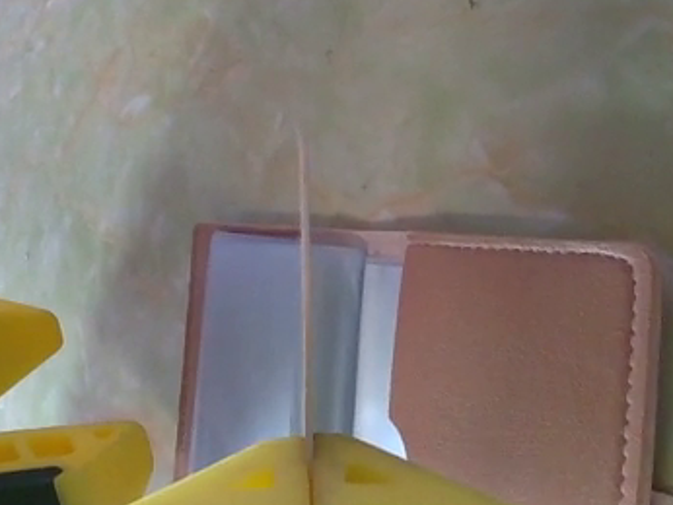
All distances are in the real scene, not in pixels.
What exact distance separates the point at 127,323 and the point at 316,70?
0.471 feet

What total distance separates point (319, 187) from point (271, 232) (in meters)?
0.02

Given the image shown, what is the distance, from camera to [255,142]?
0.24 m

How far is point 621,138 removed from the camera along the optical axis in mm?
143

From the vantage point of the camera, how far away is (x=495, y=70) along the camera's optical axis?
0.17 m

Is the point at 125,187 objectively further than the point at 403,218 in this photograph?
Yes

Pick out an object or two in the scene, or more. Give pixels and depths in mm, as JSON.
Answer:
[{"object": "sleeves", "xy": [251, 333], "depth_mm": 218}]

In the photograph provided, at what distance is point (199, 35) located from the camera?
10.92 inches

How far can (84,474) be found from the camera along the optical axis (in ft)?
0.57

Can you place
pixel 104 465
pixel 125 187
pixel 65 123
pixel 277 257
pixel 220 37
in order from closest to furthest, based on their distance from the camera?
pixel 104 465, pixel 277 257, pixel 220 37, pixel 125 187, pixel 65 123

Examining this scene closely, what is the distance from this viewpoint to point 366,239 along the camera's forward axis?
0.19 meters

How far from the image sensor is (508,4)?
0.541 feet

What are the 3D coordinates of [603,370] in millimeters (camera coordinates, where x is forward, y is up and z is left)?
(142, -21, -48)

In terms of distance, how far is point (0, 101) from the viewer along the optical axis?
49.4 centimetres

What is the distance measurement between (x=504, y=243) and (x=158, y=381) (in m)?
0.17

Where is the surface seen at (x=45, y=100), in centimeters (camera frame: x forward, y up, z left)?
(41.7, 8.7, 16.6)

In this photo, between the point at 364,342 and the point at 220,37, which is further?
the point at 220,37

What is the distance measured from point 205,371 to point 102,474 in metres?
0.06
